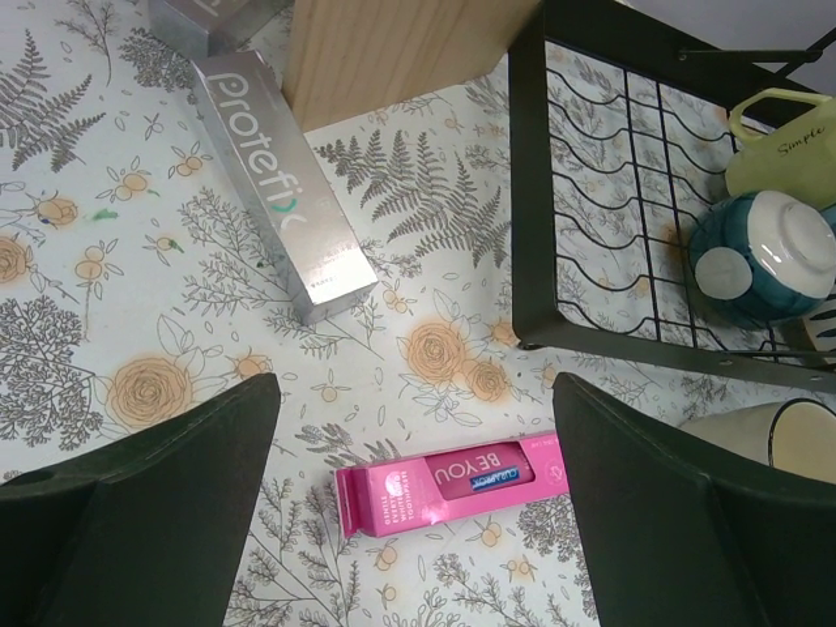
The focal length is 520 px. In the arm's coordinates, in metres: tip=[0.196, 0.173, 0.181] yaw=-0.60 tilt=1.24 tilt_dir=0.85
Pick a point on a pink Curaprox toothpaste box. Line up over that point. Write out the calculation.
Pink Curaprox toothpaste box: pixel (422, 490)
Spot straight below the gripper: (319, 445)
Error right in the image ≈ 0.052 m
Error up in the image ≈ -0.025 m
Image right, in the arm's axes = (cos(yaw), sin(yaw)) = (cos(-0.60), sin(-0.60)) = (0.825, -0.565)
Image up, in the arm's axes = (-sin(yaw), cos(yaw)) = (0.565, 0.825)
Move = error right × image right + error up × image up = 0.052 × (0.825, -0.565) + (-0.025) × (0.565, 0.825) = (0.029, -0.050) m
Goal = tip + move = (0.196, 0.173) + (0.029, -0.050) = (0.225, 0.123) m
Distance to move = √(0.029² + (-0.050)²) = 0.058 m
Lined up already (within 0.02 m)? 0.058 ≥ 0.02, so no
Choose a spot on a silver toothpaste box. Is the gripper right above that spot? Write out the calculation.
Silver toothpaste box: pixel (268, 160)
Spot straight below the gripper: (319, 445)
Error right in the image ≈ -0.049 m
Error up in the image ≈ 0.157 m
Image right, in the arm's axes = (cos(yaw), sin(yaw)) = (cos(-0.60), sin(-0.60)) = (0.825, -0.565)
Image up, in the arm's axes = (-sin(yaw), cos(yaw)) = (0.565, 0.825)
Move = error right × image right + error up × image up = -0.049 × (0.825, -0.565) + 0.157 × (0.565, 0.825) = (0.048, 0.157) m
Goal = tip + move = (0.196, 0.173) + (0.048, 0.157) = (0.244, 0.330) m
Distance to move = √(0.048² + 0.157²) = 0.164 m
Lined up (within 0.02 m)? 0.164 ≥ 0.02, so no
